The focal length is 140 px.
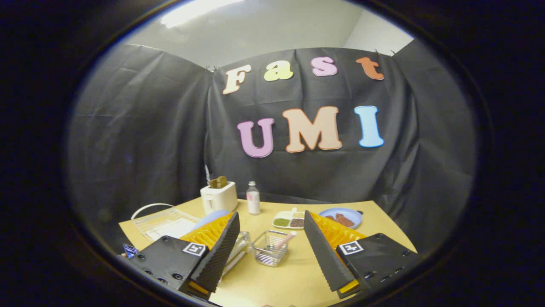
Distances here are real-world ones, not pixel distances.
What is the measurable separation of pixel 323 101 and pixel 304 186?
2.239 feet

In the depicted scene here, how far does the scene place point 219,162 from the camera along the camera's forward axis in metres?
1.060

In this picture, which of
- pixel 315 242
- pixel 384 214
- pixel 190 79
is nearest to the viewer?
pixel 315 242

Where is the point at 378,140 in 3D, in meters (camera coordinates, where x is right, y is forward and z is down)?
(0.648, 0.705, -0.134)

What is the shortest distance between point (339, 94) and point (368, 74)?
36.0 cm

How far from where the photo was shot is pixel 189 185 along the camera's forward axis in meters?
0.883

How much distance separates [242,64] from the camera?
3.257 ft

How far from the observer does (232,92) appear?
1038mm

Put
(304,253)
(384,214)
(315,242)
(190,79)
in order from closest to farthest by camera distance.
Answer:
(315,242)
(304,253)
(384,214)
(190,79)

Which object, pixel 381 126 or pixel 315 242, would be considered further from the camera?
pixel 381 126

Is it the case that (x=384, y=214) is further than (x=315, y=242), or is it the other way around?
(x=384, y=214)

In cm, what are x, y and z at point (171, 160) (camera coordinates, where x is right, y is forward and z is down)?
(-71.9, 75.8, 1.2)

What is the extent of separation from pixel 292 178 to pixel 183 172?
793 mm

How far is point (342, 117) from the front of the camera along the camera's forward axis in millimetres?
792

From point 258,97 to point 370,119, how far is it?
2.714 ft

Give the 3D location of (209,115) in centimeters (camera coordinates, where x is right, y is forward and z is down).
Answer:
(-56.9, 103.2, -41.9)

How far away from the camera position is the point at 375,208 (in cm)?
57.3

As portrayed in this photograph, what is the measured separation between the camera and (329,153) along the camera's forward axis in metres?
0.842

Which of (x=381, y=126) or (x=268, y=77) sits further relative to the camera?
(x=268, y=77)

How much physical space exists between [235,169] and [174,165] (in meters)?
0.472

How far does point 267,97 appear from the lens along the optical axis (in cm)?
94.8

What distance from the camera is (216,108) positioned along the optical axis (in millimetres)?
1045

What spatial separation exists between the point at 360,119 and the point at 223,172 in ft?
3.595
